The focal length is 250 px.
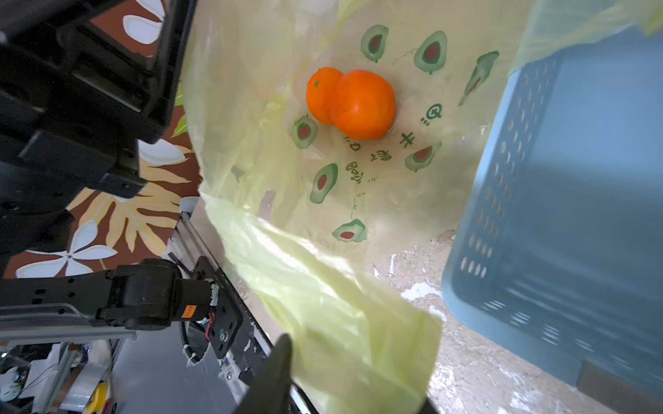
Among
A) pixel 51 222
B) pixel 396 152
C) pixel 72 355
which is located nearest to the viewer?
pixel 51 222

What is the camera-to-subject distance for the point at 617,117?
0.182 metres

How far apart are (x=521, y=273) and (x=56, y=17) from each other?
0.993 feet

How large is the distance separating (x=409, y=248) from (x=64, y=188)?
0.863ft

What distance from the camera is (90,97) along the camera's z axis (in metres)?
0.122

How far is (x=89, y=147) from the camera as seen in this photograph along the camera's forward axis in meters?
0.118

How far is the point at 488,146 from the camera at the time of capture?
0.164 m

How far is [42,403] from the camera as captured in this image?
0.949 meters

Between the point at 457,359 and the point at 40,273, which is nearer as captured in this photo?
the point at 457,359

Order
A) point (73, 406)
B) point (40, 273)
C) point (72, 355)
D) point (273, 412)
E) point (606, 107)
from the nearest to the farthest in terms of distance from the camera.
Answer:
point (273, 412) < point (606, 107) < point (40, 273) < point (73, 406) < point (72, 355)

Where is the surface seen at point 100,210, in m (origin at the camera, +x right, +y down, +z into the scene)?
(-0.514, 0.007, 0.563)

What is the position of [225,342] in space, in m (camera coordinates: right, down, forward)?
(-0.167, 0.198, 0.400)

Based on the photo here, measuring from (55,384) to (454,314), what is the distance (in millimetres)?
1522

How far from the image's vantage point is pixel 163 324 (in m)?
0.374

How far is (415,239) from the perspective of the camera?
0.841 ft

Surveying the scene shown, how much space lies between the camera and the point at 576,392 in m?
0.165

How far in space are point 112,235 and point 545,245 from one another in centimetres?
78.2

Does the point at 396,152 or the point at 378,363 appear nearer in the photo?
the point at 378,363

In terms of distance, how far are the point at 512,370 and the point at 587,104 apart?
0.197 meters

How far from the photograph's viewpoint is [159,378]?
1.674ft

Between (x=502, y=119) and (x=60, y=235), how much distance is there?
305 millimetres

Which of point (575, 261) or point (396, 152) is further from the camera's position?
point (396, 152)

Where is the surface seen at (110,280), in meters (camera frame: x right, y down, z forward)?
(-0.299, 0.093, 0.344)
